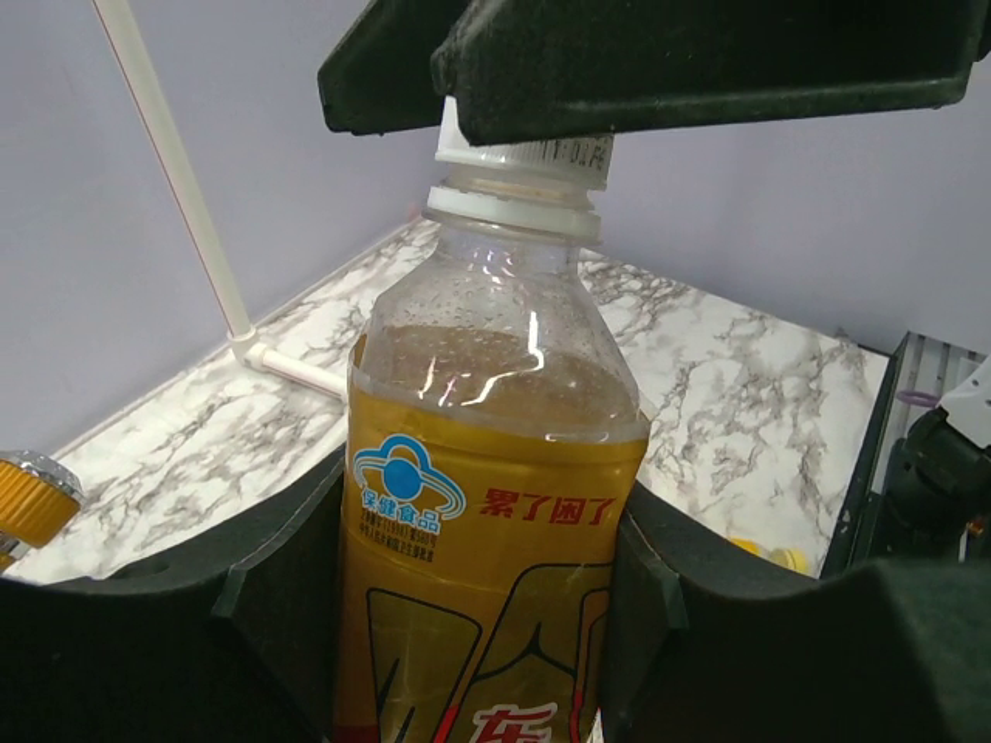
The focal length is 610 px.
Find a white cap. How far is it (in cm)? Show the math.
Location: (538, 181)
Edges: (437, 153), (604, 187)
Size in the image = sqrt((604 - 437)^2 + (187 - 153)^2) = 170 px
Actual size: about 2.8 cm
Distance = focal length * actual size / size in the image = 610 * 2.8 / 170 = 10.0 cm
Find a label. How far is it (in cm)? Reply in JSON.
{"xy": [480, 534], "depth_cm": 9.4}
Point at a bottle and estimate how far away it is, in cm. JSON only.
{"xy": [497, 426], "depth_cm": 9.0}
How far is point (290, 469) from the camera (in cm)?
63.4
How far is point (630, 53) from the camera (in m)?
0.08
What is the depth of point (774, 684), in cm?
5.0
